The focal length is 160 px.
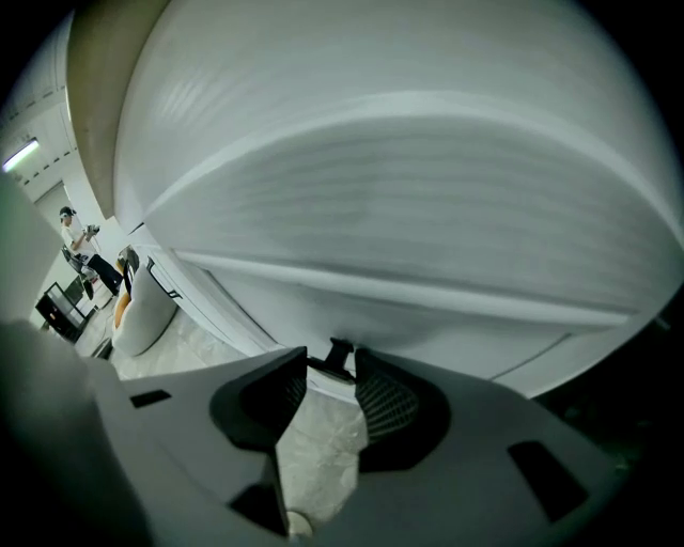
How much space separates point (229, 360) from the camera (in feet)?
2.032

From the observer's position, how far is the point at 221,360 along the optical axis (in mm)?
621
